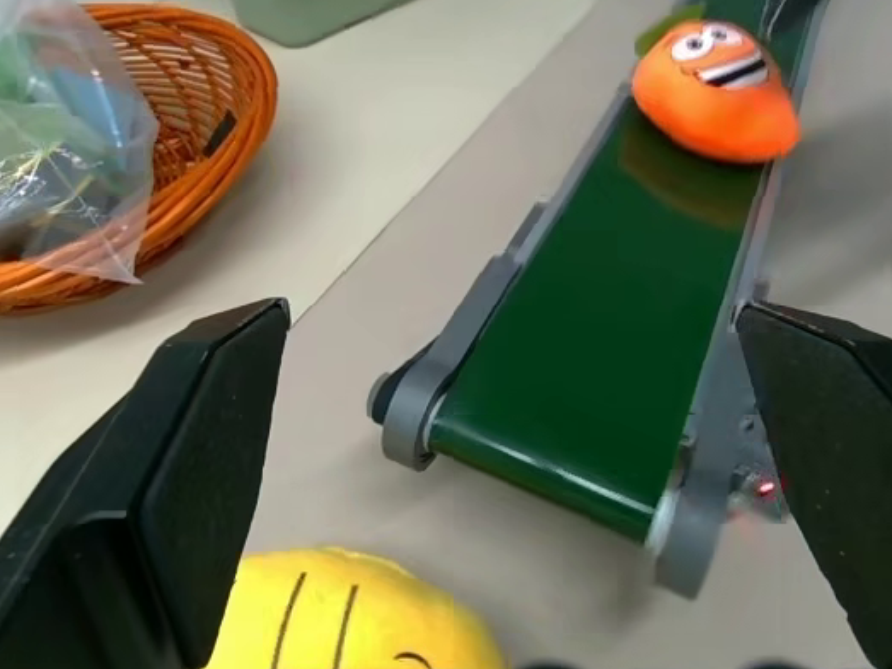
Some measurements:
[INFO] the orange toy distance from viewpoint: 318 mm.
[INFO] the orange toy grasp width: 85 mm.
